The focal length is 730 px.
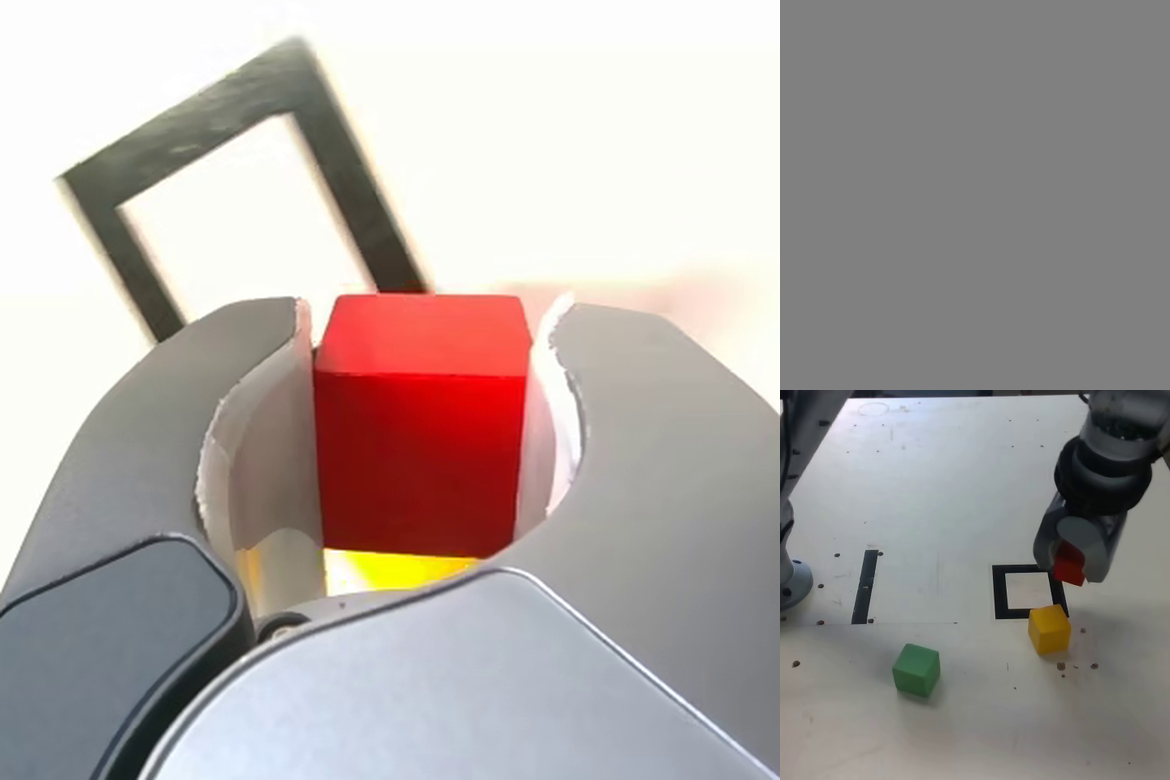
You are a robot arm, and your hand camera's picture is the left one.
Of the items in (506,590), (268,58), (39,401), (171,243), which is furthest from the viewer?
(39,401)

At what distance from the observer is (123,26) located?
8.16 inches

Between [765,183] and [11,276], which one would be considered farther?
[11,276]

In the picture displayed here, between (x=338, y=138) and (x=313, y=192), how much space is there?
0.69 inches

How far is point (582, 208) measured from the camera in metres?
0.214

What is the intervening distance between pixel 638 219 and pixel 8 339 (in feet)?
0.712

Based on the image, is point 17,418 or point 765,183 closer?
point 765,183

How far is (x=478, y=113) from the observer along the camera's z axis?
0.680 feet

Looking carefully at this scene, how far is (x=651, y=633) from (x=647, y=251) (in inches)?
6.96

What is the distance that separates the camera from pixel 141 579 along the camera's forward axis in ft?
0.225

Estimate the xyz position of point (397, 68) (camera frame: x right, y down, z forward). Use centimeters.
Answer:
(0.2, -9.2, 20.5)

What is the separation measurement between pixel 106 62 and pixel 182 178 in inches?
1.63

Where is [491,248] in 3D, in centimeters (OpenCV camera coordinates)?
(3.0, -4.3, 22.2)

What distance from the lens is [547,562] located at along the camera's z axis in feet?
0.215

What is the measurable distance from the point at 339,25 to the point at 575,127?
0.072m

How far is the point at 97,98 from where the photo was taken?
0.710 ft

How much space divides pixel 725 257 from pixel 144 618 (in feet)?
0.656

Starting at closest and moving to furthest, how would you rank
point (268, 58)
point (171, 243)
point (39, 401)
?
point (268, 58) → point (171, 243) → point (39, 401)

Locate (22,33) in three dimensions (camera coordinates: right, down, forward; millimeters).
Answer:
(-114, -111, 211)

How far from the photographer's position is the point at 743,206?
0.688 ft

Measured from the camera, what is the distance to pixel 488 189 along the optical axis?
21.5 cm

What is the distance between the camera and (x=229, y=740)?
0.053m
